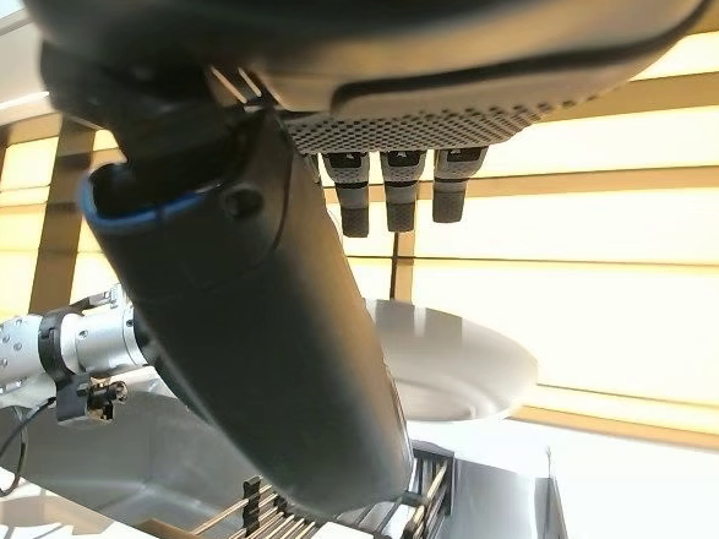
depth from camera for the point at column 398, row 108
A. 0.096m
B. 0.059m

B

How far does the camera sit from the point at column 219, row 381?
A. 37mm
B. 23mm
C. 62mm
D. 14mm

C

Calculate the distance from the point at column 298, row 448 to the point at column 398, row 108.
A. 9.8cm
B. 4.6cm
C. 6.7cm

C

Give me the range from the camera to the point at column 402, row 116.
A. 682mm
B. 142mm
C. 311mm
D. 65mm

D

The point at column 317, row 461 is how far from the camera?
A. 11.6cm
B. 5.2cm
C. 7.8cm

C

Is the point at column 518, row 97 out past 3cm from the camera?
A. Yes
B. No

A

